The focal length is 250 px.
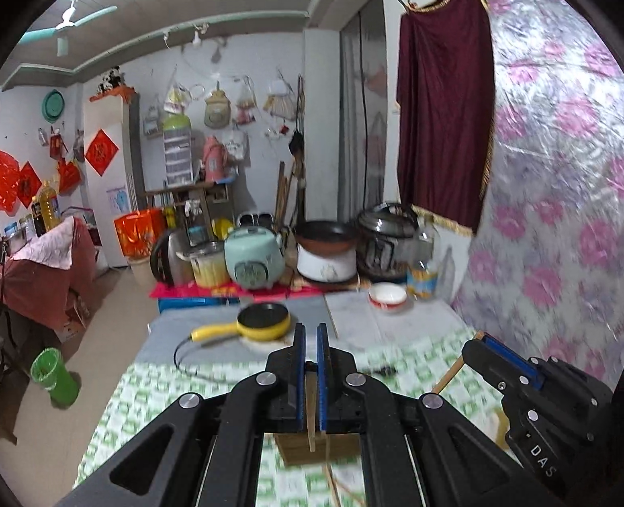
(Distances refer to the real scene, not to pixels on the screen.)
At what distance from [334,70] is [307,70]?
9.60 inches

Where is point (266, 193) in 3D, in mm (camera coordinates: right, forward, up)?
(-443, 2333, 591)

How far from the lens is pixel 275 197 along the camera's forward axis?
2367mm

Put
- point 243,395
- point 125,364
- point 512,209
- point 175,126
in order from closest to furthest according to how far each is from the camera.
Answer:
point 243,395
point 512,209
point 125,364
point 175,126

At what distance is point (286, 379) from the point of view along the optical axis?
0.079 metres

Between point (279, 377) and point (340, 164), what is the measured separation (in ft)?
7.563

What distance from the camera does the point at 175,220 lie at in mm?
1854

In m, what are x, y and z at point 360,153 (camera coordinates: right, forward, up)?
(0.460, 2.191, 0.954)

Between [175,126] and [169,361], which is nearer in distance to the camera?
[169,361]

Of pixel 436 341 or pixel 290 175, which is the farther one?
pixel 290 175

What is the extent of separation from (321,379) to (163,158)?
2550 millimetres

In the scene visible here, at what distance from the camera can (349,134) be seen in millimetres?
2096

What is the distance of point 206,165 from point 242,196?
22.29 inches

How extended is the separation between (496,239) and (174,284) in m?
1.161

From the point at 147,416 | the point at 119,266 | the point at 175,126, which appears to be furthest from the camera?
the point at 119,266

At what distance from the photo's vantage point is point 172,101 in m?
1.735

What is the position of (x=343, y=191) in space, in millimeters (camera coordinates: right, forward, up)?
(303, 2306, 600)

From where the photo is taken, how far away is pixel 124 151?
158.3cm

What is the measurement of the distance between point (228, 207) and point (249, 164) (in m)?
0.465

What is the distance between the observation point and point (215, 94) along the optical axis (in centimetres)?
181.0

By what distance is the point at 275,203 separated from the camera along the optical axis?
239.0cm

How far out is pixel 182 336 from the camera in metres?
0.642

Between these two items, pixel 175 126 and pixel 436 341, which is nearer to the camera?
pixel 436 341
